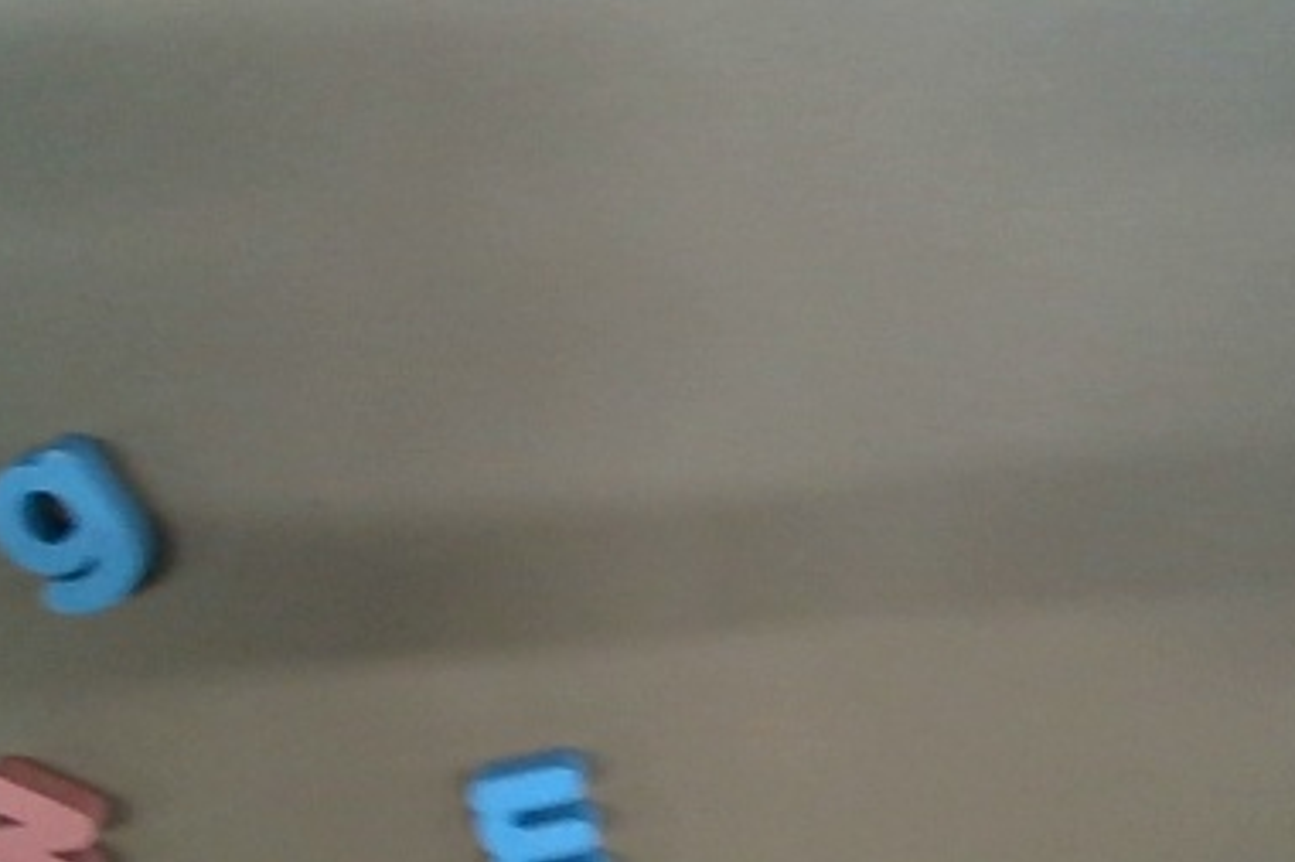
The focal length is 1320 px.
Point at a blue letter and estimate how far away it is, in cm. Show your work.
Pixel: (540, 829)
Edge pixels: (477, 846), (601, 822)
Size in pixels = √((601 - 477)² + (846 - 822)²) = 126 px
True size ≈ 2.7 cm
Distance from the camera = focal length × true size / size in pixels = 1320 × 2.7 / 126 = 28.3 cm
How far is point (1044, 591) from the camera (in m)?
0.286
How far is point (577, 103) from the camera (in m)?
0.241
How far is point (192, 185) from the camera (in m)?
0.240
